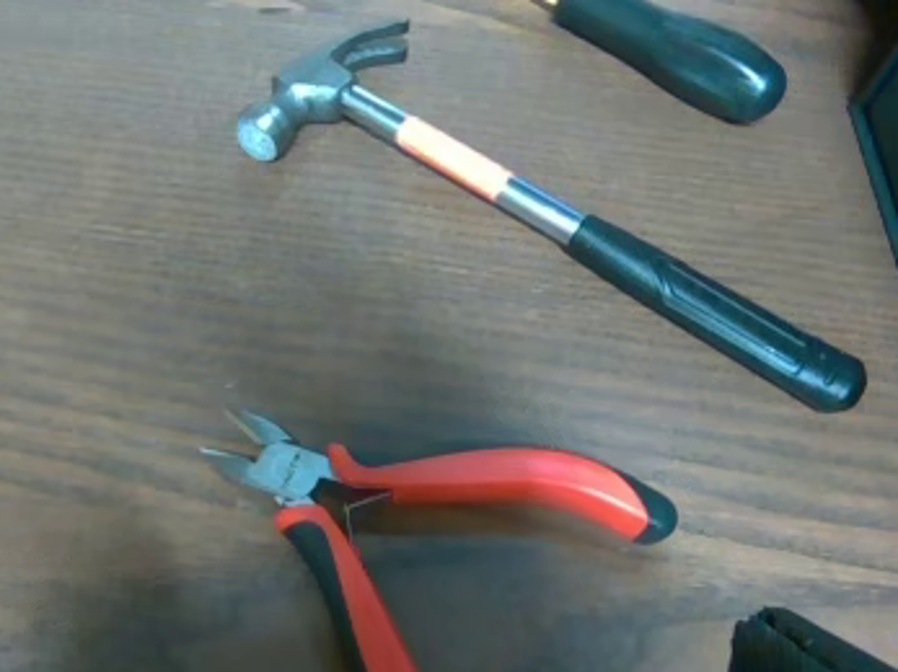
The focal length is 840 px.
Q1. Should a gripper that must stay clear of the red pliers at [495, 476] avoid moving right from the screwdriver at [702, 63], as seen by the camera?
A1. No

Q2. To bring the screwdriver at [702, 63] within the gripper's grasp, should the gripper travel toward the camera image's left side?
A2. No

